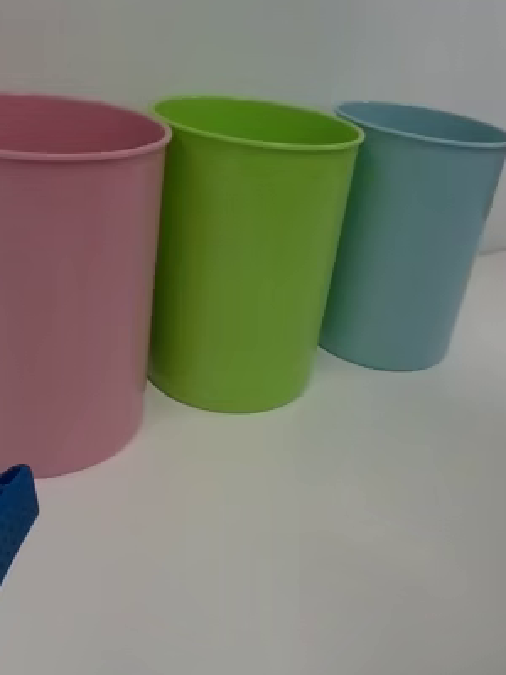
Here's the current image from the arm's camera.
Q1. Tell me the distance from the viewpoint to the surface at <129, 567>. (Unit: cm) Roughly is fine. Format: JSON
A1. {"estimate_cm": 40}

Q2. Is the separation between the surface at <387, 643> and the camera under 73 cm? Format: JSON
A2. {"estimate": true}

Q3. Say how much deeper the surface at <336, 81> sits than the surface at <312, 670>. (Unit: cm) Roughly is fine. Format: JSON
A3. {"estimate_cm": 29}

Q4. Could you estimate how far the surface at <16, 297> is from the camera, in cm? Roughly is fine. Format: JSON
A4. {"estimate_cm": 39}

